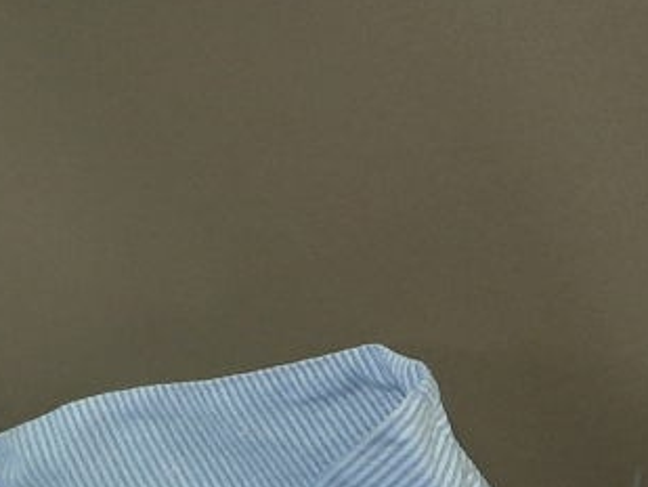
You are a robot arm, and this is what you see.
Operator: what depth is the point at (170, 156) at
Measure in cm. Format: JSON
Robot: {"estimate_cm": 28.6}
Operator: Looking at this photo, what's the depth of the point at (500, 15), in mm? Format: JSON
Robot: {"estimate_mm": 255}
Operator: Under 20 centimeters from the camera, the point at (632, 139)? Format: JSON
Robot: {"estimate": false}
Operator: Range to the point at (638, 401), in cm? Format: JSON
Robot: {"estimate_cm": 25.5}
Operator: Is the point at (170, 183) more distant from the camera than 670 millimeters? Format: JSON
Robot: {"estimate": false}
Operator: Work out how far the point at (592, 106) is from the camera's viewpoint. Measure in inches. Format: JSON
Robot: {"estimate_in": 9.9}
